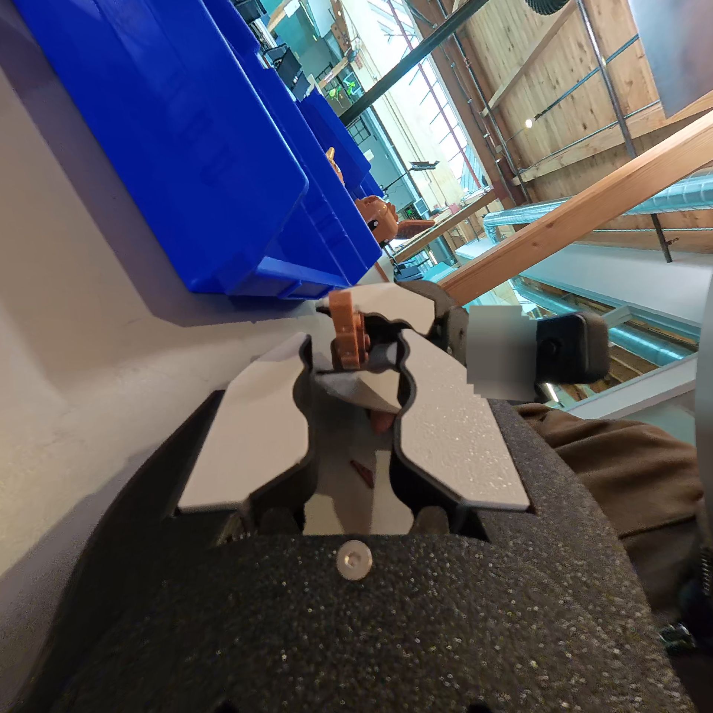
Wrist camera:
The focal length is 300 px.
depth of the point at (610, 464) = 0.3 m
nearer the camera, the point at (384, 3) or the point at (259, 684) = the point at (259, 684)
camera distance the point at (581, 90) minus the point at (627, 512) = 3.0 m
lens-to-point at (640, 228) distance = 3.6 m
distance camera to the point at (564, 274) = 4.0 m
